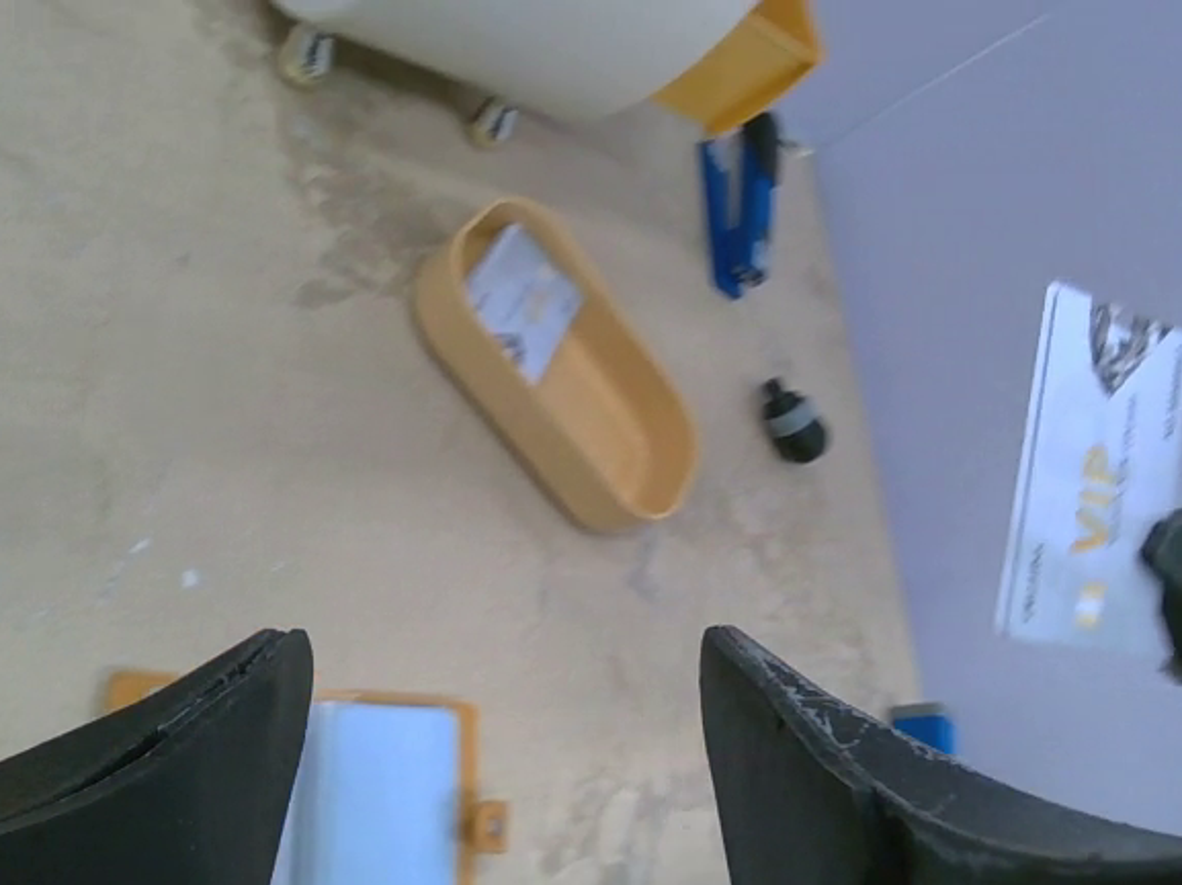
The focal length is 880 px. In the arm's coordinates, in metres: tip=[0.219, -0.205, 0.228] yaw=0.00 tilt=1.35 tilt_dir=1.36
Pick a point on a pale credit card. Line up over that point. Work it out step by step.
Pale credit card: at (1111, 390)
Going straight down, the gripper lands at: (72, 773)
Error right in the picture ≈ 0.135 m
Error up in the picture ≈ 0.078 m
Picture right, in the arm's axes = (cos(yaw), sin(yaw)) = (cos(0.00), sin(0.00)) = (1.000, 0.000)
Picture up, in the arm's axes = (-sin(yaw), cos(yaw)) = (0.000, 1.000)
Move = error right · picture right + error up · picture up = 0.135 · (1.000, 0.000) + 0.078 · (0.000, 1.000) = (0.135, 0.078) m
New position = tip + move = (0.219, -0.205) + (0.135, 0.078) = (0.354, -0.127) m
Distance to move = √(0.135² + 0.078²) = 0.156 m
Lined up already (within 0.02 m)? 0.156 ≥ 0.02, so no
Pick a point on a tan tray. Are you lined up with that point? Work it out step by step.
Tan tray: at (603, 410)
Going straight down, the gripper lands at: (72, 773)
Error right in the picture ≈ 0.249 m
Error up in the picture ≈ 0.236 m
Picture right, in the arm's axes = (cos(yaw), sin(yaw)) = (cos(0.00), sin(0.00)) = (1.000, 0.000)
Picture up, in the arm's axes = (-sin(yaw), cos(yaw)) = (0.000, 1.000)
Move = error right · picture right + error up · picture up = 0.249 · (1.000, 0.000) + 0.236 · (0.000, 1.000) = (0.249, 0.236) m
New position = tip + move = (0.219, -0.205) + (0.249, 0.236) = (0.468, 0.031) m
Distance to move = √(0.249² + 0.236²) = 0.343 m
Lined up (within 0.02 m)? 0.343 ≥ 0.02, so no
